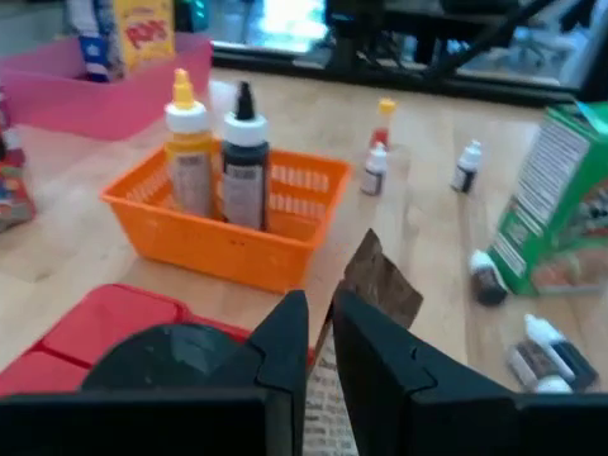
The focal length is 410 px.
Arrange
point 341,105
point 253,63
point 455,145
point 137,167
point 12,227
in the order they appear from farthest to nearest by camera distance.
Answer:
point 253,63
point 341,105
point 455,145
point 12,227
point 137,167

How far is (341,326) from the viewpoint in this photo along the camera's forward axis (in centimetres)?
9.5

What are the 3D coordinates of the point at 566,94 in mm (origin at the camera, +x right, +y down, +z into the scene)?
(386, -197, 628)

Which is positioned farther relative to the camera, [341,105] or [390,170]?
[341,105]

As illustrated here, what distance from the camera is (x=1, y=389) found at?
11.8 cm

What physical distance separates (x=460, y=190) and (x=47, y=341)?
14.70 inches

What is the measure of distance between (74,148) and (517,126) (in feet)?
1.817

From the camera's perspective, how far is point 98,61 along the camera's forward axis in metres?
0.581

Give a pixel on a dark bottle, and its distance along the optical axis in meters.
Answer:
(246, 152), 0.275 meters

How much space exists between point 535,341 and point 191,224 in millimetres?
217

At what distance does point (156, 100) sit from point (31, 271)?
287 millimetres

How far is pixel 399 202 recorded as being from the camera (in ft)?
1.276

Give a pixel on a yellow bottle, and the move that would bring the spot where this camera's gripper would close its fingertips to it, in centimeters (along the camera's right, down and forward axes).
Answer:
(188,157), offset (-8.7, -7.1, 18.1)

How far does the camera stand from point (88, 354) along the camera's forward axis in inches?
5.23

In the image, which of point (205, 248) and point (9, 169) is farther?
point (9, 169)

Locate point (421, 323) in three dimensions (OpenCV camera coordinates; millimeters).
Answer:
(75, 62, 269)

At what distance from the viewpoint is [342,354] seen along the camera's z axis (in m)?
0.094

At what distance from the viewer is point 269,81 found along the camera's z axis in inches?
26.03

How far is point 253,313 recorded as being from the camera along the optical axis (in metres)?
0.265
